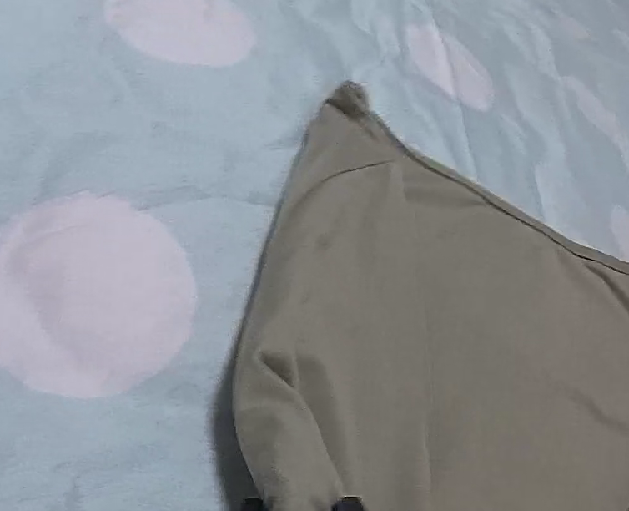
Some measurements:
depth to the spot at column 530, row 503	22.9 centimetres.
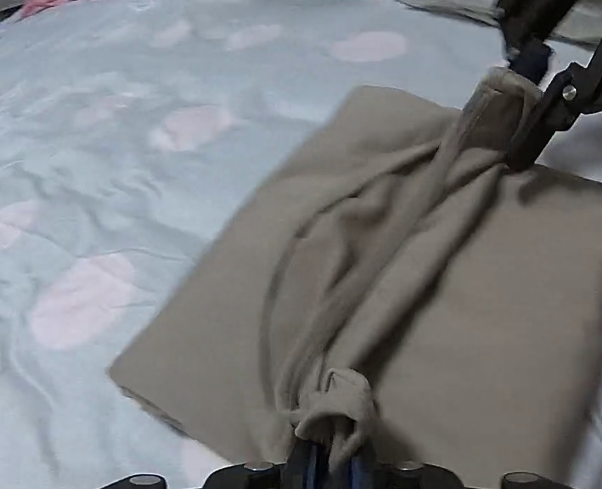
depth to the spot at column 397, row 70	41.6 centimetres.
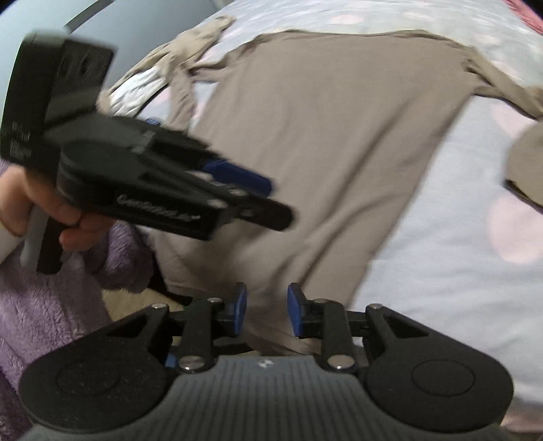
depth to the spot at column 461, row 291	15.0 centimetres.
